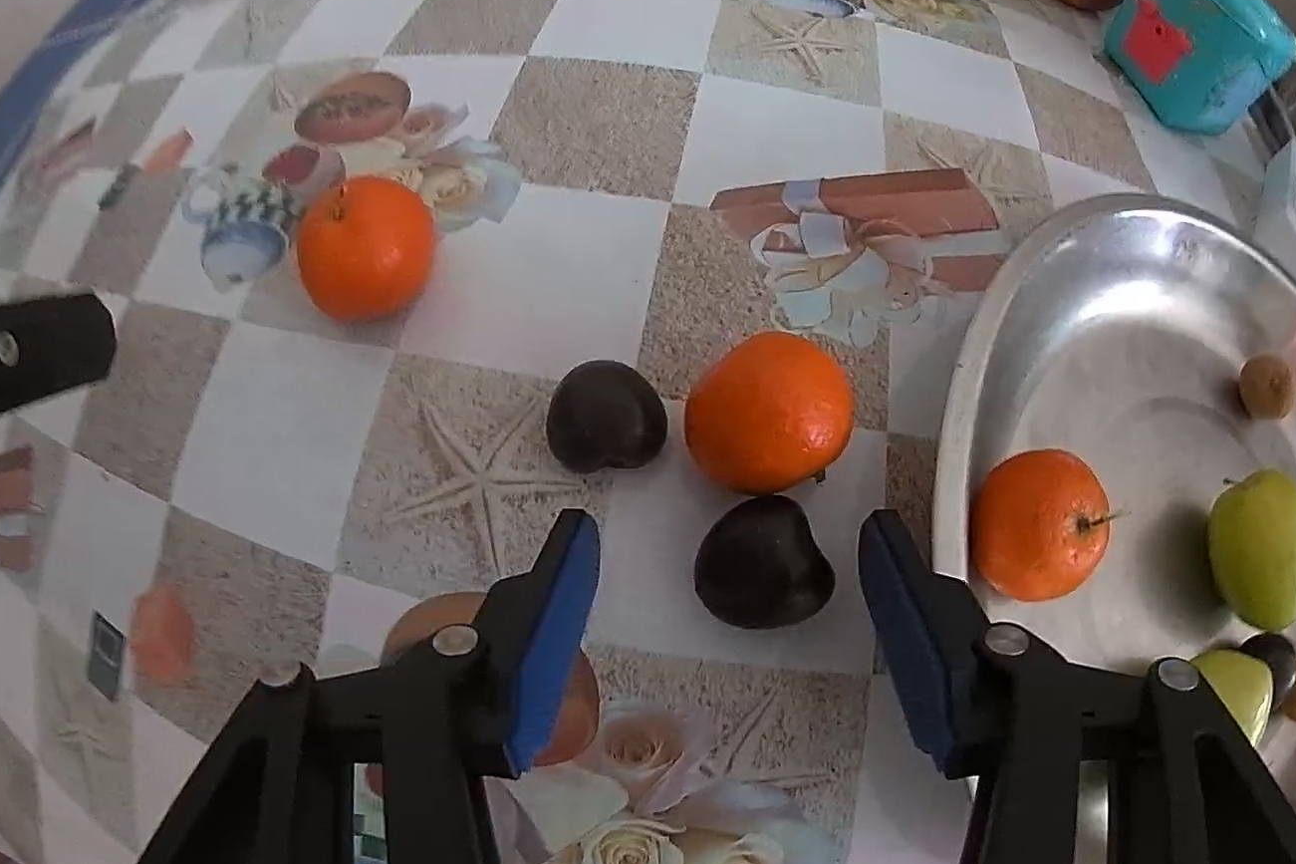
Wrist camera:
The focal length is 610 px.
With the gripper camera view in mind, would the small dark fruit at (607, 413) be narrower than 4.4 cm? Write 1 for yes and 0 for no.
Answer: 1
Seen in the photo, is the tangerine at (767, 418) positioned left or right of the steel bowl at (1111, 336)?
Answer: Left
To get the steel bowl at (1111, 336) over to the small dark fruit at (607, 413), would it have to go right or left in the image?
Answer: Left
